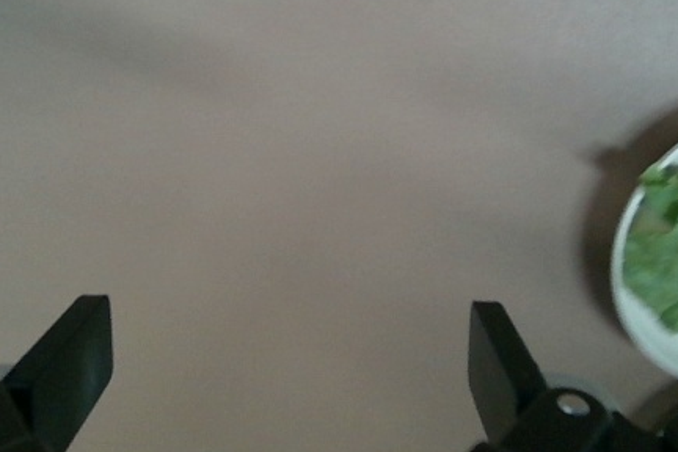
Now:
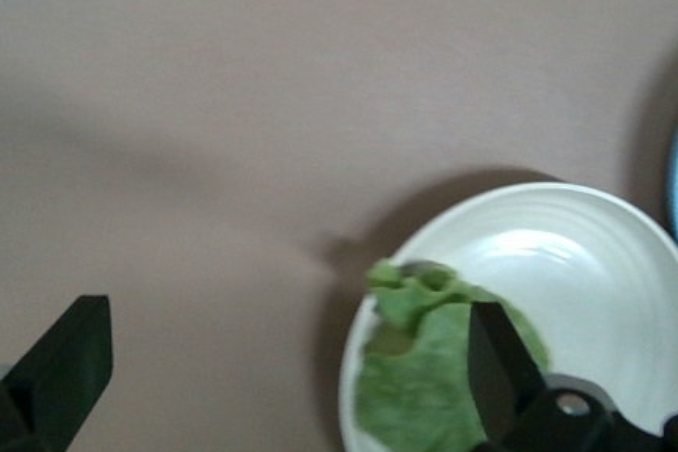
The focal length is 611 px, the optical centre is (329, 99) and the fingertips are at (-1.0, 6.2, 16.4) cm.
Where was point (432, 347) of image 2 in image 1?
out of view
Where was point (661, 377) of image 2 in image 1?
out of view
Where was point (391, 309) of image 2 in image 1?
[655, 201]
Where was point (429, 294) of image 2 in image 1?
out of view
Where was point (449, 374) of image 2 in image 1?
out of view
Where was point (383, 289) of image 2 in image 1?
[653, 187]
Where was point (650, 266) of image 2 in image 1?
out of view
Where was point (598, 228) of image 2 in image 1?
out of view
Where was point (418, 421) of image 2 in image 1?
[669, 283]
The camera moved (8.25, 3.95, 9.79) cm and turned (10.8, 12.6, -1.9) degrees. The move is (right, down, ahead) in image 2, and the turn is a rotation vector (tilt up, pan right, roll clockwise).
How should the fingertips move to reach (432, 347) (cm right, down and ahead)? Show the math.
In image 1: out of view, so can't triangulate
Depth by eye ≈ 28.0 cm
Right of the camera = (x - centre x) · depth / focal length = (432 - 329) · 28.0 / 611 = 4.7 cm
Down from the camera = (y - centre y) · depth / focal length = (347 - 99) · 28.0 / 611 = 11.4 cm
From the fingertips = (right, down, depth) - fingertips = (4.7, 11.4, 28.0) - (-1.0, 6.2, 16.4) = (5.7, 5.2, 11.6) cm
If I closed now, would that point be between the fingertips? no
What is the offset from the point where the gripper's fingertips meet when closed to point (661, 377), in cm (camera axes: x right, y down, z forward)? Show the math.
In image 1: out of view, so can't triangulate
Depth by eye ≈ 32.3 cm
Right of the camera ≈ 17.8 cm
Down from the camera ≈ 14.9 cm
From the fingertips = (right, down, depth) - fingertips = (17.8, 14.9, 32.3) - (-1.0, 6.2, 16.4) = (18.8, 8.7, 15.9) cm
If I closed now, would that point be between the fingertips? no
